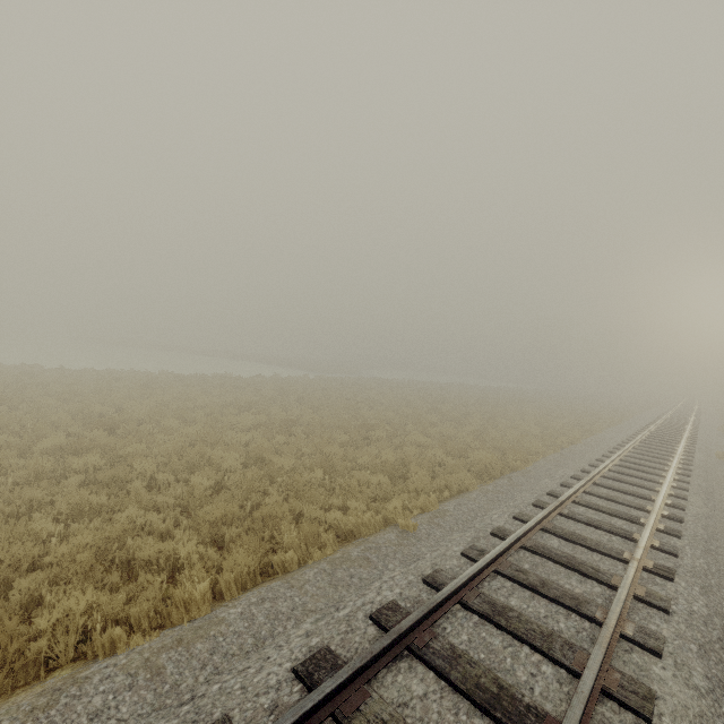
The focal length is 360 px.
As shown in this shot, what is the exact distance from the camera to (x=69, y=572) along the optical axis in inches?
185

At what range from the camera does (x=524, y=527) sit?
647cm

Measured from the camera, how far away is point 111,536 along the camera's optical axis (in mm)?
5863

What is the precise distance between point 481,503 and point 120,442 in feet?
30.4

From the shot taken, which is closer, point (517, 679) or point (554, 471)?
point (517, 679)

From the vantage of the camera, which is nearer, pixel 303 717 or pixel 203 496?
pixel 303 717

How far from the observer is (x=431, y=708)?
323 cm

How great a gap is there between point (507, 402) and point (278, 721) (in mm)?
30115

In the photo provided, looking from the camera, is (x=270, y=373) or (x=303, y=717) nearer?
(x=303, y=717)

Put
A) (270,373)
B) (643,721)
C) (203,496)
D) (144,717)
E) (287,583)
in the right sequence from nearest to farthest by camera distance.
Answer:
1. (144,717)
2. (643,721)
3. (287,583)
4. (203,496)
5. (270,373)

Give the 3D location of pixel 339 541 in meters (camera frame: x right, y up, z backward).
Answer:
(-0.43, -3.53, -7.12)

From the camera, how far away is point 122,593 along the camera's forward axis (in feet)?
15.0

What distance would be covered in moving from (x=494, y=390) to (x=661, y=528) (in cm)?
3321

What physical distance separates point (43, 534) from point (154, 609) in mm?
2711

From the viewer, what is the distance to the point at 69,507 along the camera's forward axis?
666 centimetres

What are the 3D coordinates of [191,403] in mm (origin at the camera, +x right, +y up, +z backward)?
(-7510, -1821, -15969)

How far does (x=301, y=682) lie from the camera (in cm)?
334

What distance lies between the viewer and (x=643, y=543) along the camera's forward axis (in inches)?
249

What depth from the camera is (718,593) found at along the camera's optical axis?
570 cm

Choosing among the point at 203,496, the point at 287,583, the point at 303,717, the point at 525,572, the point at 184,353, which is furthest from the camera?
the point at 184,353

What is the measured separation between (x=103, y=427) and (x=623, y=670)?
1354 centimetres

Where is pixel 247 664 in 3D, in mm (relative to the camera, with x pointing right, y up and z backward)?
(-1128, -2973, -3557)
